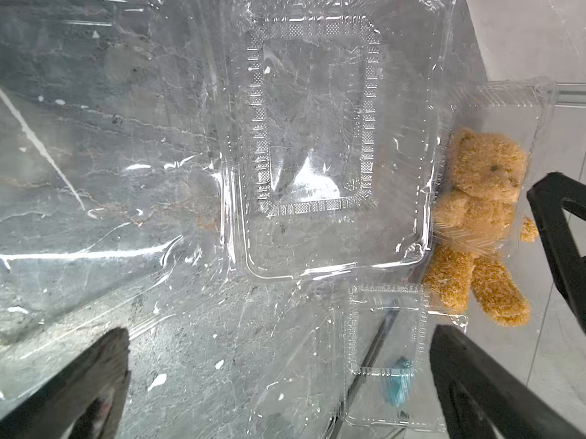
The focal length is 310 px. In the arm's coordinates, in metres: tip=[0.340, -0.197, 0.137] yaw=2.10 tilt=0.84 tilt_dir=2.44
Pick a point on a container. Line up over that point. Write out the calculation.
Container: at (337, 40)
Spot straight below the gripper: (127, 233)
Gap right in the image ≈ 0.189 m
Gap up in the image ≈ 0.120 m
Image right, in the arm's axes = (cos(yaw), sin(yaw)) = (cos(2.10), sin(2.10)) = (-0.505, 0.863)
Image up, in the arm's axes = (-sin(yaw), cos(yaw)) = (-0.863, -0.505)
Move = gap right × image right + gap up × image up = 0.189 × (-0.505, 0.863) + 0.120 × (-0.863, -0.505) = (-0.199, 0.103) m
New position = tip + move = (0.340, -0.197) + (-0.199, 0.103) = (0.141, -0.094) m
Distance to move = √((-0.199)² + 0.103²) = 0.224 m
Lined up to begin with (within 0.02 m)? 0.224 ≥ 0.02, so no
